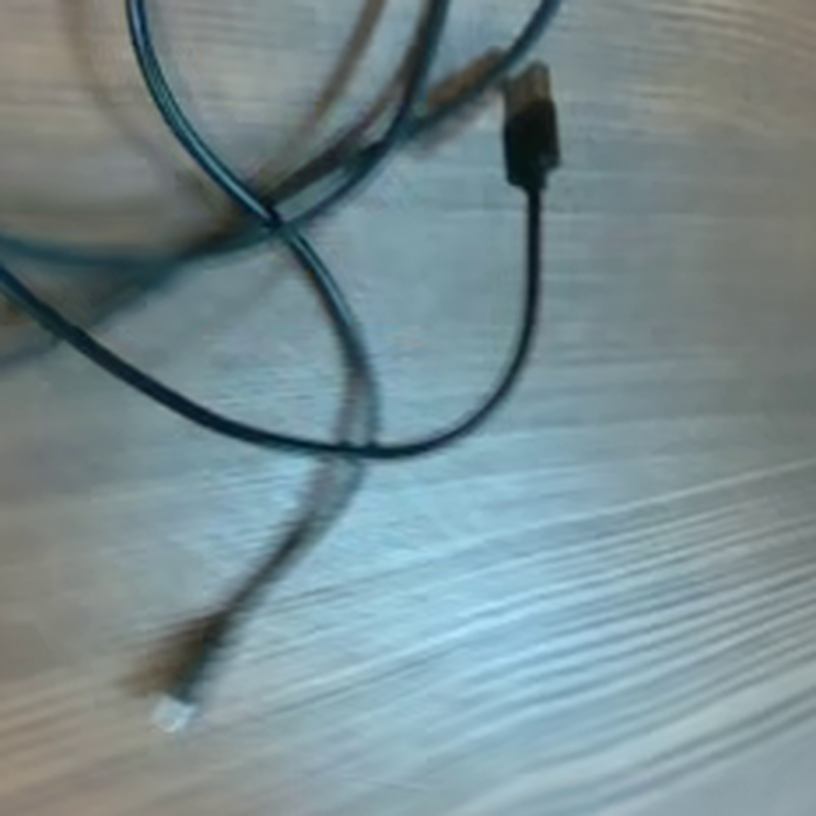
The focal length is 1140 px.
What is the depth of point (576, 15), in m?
0.279
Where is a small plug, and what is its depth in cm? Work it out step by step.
Position in the image: (527, 117)
Edge pixels: (530, 68), (530, 190)
Size in the image = 190 - 68 = 122 px
True size ~ 3.0 cm
Distance from the camera = focal length * true size / size in the image = 1140 * 3.0 / 122 = 28.0 cm
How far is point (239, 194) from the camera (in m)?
0.240
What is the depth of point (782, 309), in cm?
37.4
